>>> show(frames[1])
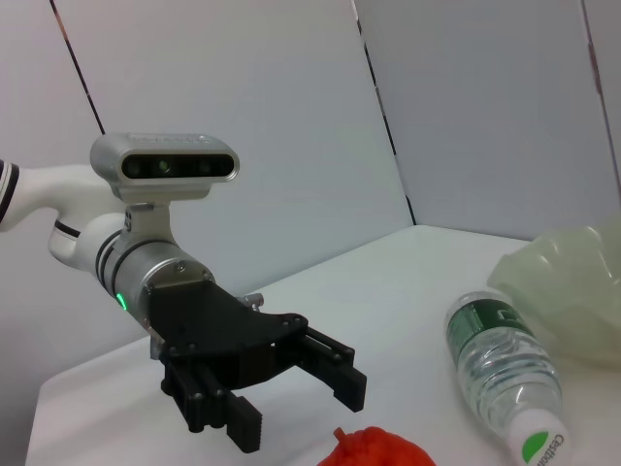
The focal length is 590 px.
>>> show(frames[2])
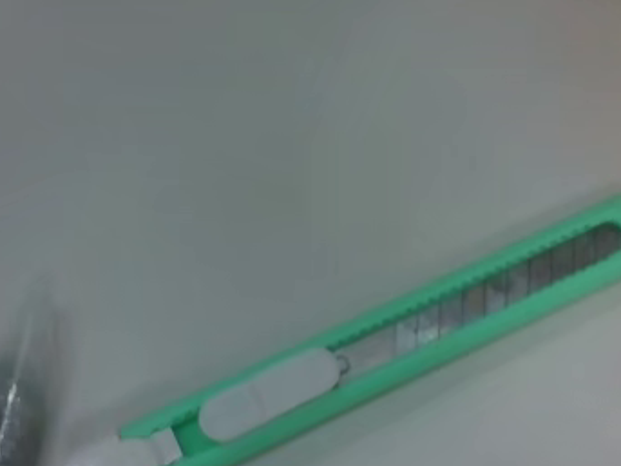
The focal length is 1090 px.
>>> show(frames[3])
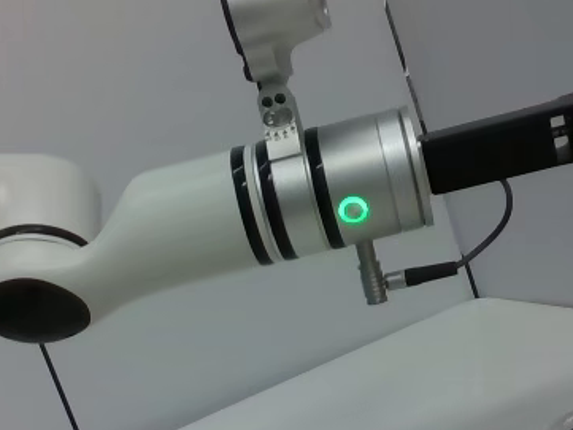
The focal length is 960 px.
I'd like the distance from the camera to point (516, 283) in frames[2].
8.6 inches
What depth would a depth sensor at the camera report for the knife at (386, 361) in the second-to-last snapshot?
8.5 inches
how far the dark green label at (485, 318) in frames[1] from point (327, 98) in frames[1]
21.2 inches
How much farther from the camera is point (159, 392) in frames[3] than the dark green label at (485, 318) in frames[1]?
16.4 inches
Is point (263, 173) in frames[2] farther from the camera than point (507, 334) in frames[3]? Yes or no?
no
